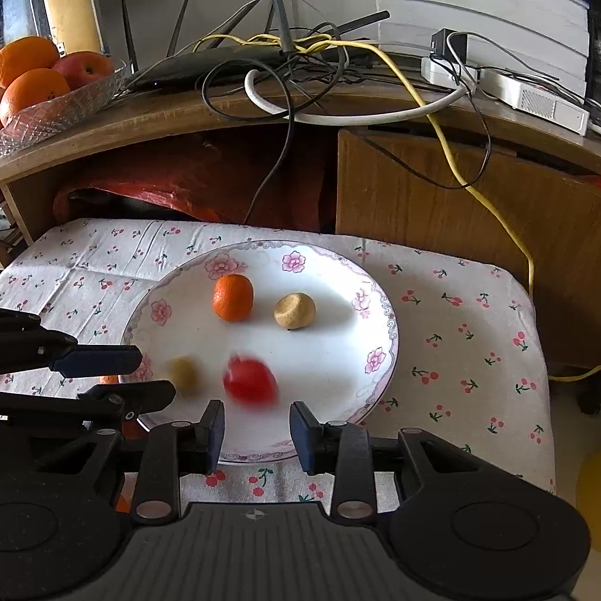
[request] If the photo is rotated 90 degrees clockwise, which ends up farther right: the red fruit at pixel (248, 380) or the orange at pixel (233, 289)?
[1] the red fruit
[2] the orange
[reply] 2
[request] Working up from the photo's lower edge, would the red fruit at pixel (248, 380) be met later than the orange at pixel (233, 289)?
[1] yes
[2] no
[reply] 2
